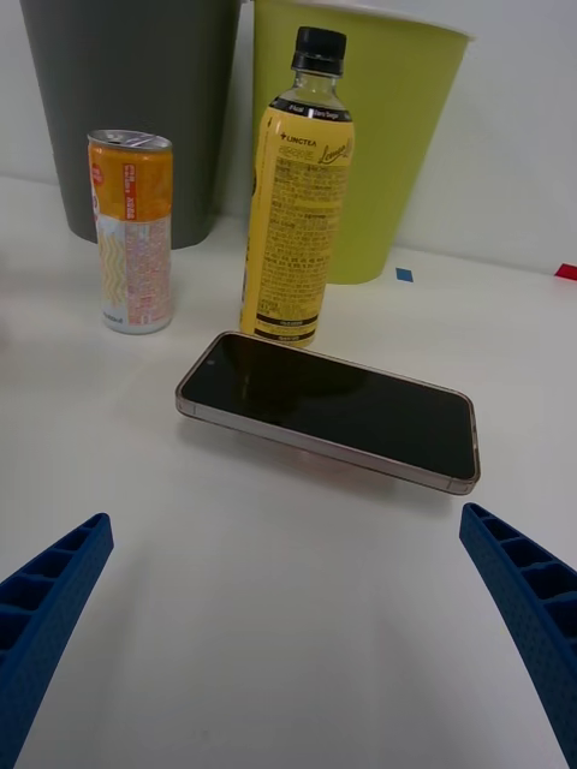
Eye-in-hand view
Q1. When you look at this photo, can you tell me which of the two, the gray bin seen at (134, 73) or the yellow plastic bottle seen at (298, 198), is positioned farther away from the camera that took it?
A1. The gray bin.

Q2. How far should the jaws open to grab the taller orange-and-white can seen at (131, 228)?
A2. 0.050 m.

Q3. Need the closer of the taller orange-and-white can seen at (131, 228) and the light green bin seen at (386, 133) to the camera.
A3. The taller orange-and-white can.

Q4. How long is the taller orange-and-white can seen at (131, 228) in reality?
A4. 0.139 m.

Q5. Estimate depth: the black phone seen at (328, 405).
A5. 0.261 m.

